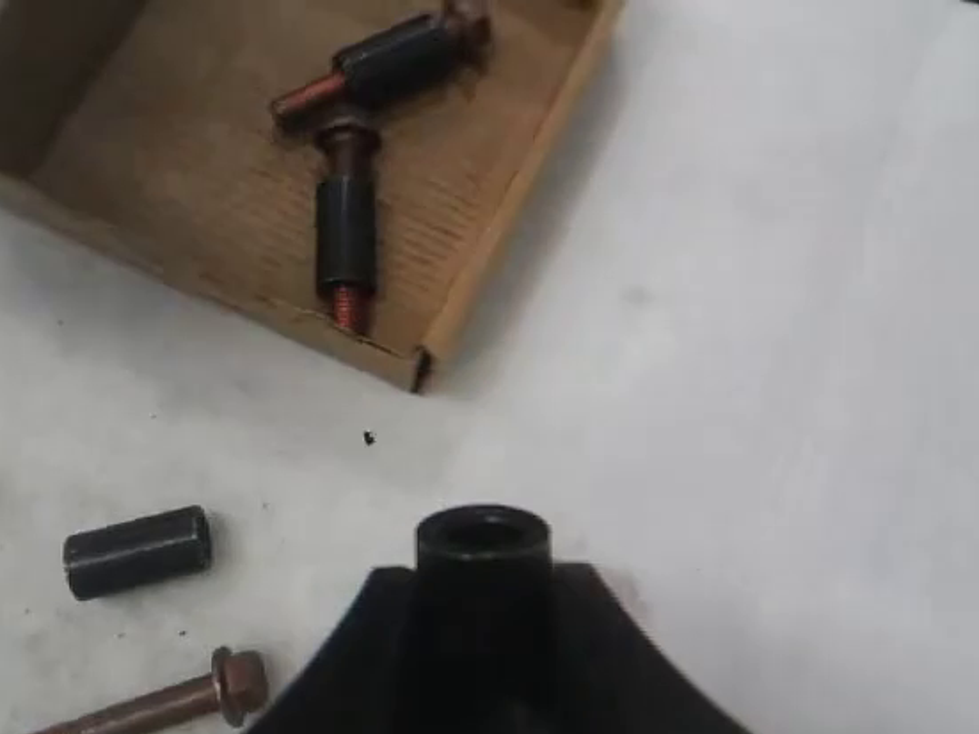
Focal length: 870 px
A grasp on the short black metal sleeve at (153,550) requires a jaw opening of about 17 mm.
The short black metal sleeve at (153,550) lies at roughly 227 mm from the camera.
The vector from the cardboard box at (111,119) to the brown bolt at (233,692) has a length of 178 mm.
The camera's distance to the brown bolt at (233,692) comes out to 221 mm.
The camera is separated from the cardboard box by 275 mm.
